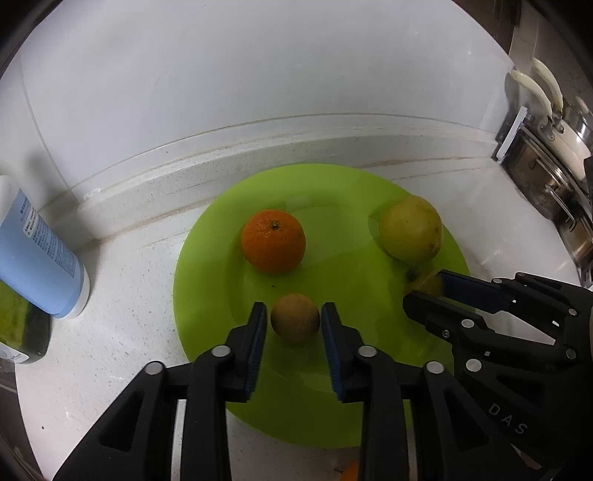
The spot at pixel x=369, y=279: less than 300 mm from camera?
Yes
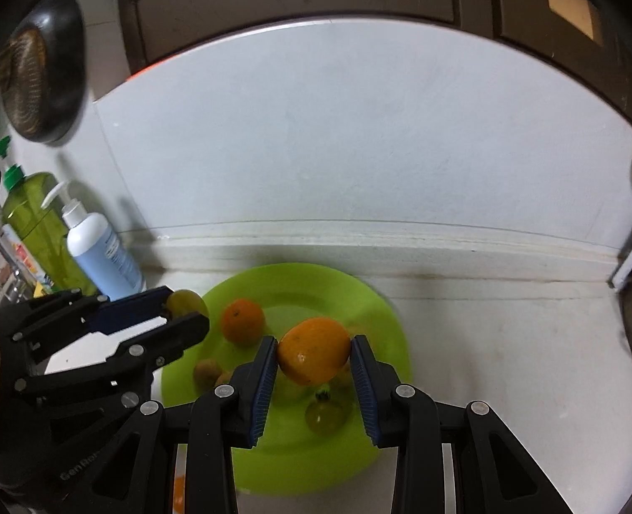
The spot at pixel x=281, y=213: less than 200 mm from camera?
No
